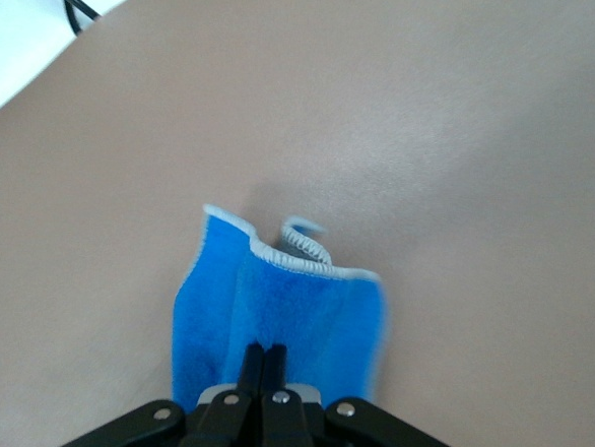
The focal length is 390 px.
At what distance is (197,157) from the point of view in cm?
27.1

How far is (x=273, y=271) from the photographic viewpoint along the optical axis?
0.529ft

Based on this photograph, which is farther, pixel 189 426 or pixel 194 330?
pixel 194 330

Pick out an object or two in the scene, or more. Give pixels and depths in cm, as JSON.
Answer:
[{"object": "cloth", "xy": [279, 306], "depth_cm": 16.1}]

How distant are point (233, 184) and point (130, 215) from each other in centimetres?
7.6

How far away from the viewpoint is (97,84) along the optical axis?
27.6 cm

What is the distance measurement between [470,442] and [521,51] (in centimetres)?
26.0

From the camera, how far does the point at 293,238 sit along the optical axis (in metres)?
0.25

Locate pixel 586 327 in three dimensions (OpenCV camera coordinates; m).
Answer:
(0.187, 0.067, 0.254)

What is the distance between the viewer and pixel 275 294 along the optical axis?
161mm

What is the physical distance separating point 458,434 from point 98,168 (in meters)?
0.30

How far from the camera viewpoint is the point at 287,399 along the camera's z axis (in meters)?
0.12

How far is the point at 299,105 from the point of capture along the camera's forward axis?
0.27m

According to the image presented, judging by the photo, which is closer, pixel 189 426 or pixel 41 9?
pixel 189 426

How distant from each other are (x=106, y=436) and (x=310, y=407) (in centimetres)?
5.6

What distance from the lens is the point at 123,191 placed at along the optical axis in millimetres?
273

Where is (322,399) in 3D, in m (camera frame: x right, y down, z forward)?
(0.012, 0.088, 0.196)

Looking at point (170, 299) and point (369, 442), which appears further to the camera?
point (170, 299)
